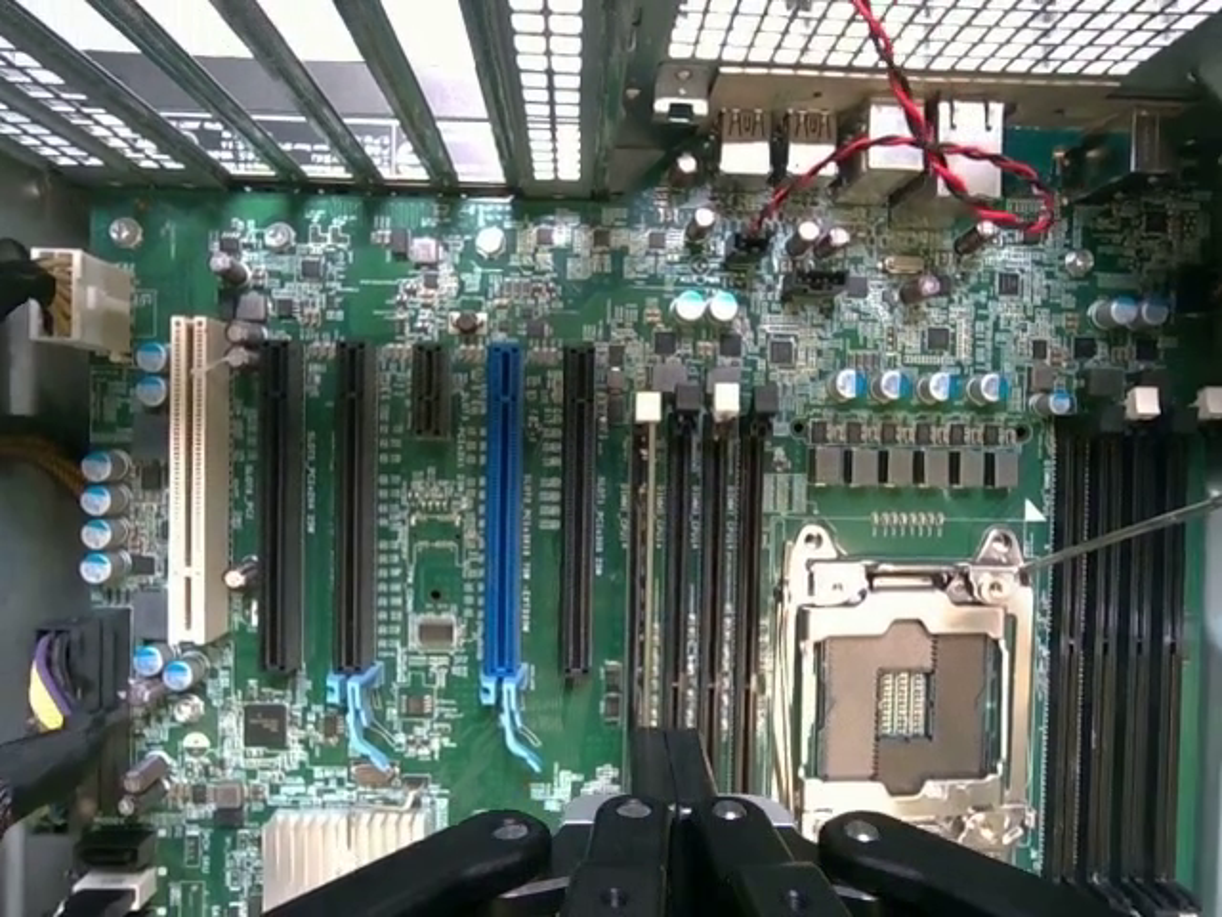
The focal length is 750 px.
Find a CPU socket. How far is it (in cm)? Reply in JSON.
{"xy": [902, 663], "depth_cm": 21.6}
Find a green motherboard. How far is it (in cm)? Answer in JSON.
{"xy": [417, 310], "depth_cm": 21.1}
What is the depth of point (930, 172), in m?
0.189
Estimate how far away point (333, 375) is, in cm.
21.1
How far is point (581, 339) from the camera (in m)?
0.213
